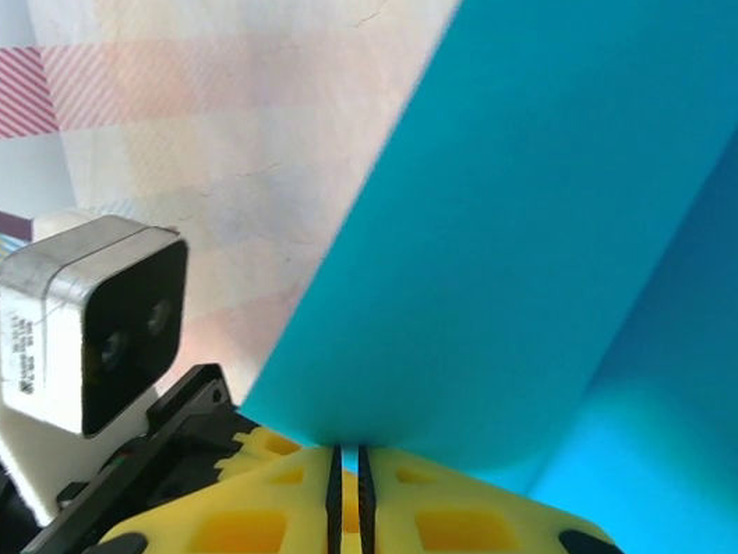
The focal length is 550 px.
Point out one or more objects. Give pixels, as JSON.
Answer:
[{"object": "sheet", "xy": [571, 211]}]

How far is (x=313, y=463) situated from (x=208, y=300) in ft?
0.684

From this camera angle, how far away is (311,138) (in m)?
0.157

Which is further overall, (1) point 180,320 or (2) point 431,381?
(1) point 180,320

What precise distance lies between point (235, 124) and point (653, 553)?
0.173 meters

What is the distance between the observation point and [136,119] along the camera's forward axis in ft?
0.978

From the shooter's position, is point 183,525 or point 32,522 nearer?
point 183,525

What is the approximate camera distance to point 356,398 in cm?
8.4

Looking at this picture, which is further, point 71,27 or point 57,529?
point 71,27

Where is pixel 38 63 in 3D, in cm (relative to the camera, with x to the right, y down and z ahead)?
(-34.4, -22.2, 54.5)

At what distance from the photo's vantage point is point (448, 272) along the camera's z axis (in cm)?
7.1

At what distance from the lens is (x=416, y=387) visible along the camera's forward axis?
8.1cm

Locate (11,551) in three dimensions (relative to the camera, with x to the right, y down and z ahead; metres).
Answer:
(-0.105, 0.081, 0.155)

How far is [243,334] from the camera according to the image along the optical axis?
247 millimetres

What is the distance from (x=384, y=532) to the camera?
0.208 feet

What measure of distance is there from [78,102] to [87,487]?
367mm

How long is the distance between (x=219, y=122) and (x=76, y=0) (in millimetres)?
220

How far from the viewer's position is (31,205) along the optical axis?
576 millimetres
